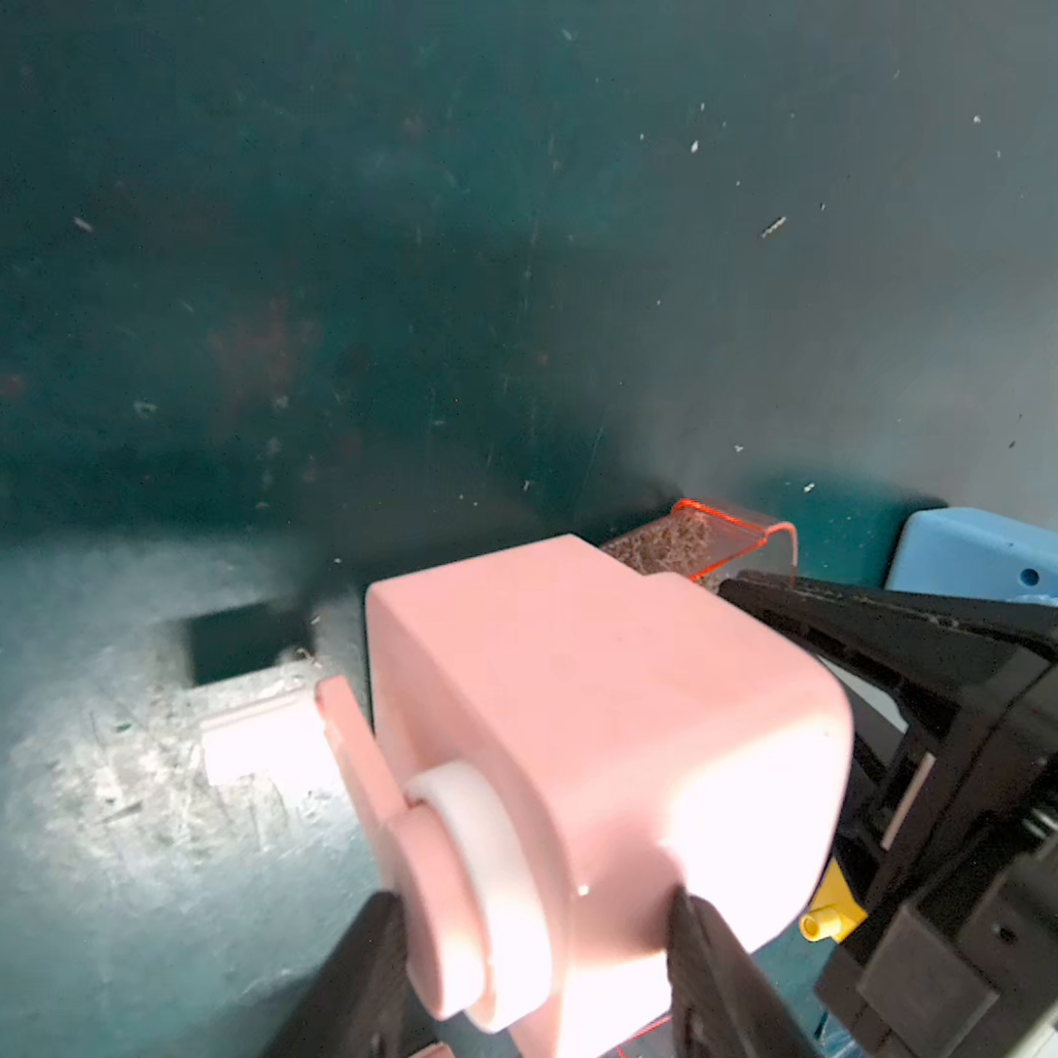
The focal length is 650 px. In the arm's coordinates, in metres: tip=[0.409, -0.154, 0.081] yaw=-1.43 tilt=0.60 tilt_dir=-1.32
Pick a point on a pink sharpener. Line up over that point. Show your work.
Pink sharpener: pixel (604, 751)
Where the gripper would land: (543, 940)
Error right in the picture ≈ 0.008 m
Error up in the picture ≈ 0.030 m
Picture right, in the arm's axes = (cos(yaw), sin(yaw)) = (cos(-1.43), sin(-1.43)) = (0.140, -0.990)
Picture up, in the arm's axes = (-sin(yaw), cos(yaw)) = (0.990, 0.140)
Move = error right · picture right + error up · picture up = 0.008 · (0.140, -0.990) + 0.030 · (0.990, 0.140) = (0.031, -0.004) m
Target = tip + move = (0.409, -0.154) + (0.031, -0.004) = (0.440, -0.158) m
Length of the move = √(0.031² + (-0.004)²) = 0.031 m
Lined up to begin with (within 0.02 m)? 0.031 ≥ 0.02, so no
